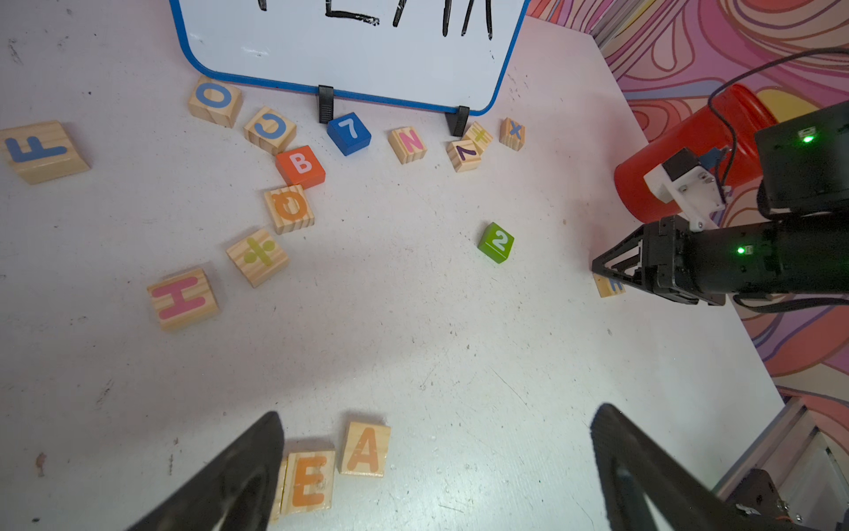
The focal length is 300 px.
Q: Would the gripper still be short of the block seen at (181, 295) after advancing 60 millimetres in the direction it points?
A: yes
Q: Figure out the three-component gripper-frame offset to the blue cube seen at (349, 133). Measure in millimetres.
A: left by 71, up by 62 and forward by 237
Q: Would you say the green cube seen at (496, 242) is left or right of the gripper?
A: right
Q: L/R offset to the block seen at (181, 295) from the tips (millimetres)?
A: left by 154
Q: Quick check: fingertips to the green cube seen at (496, 242), along the approach axis, how far (millimetres)?
A: 220
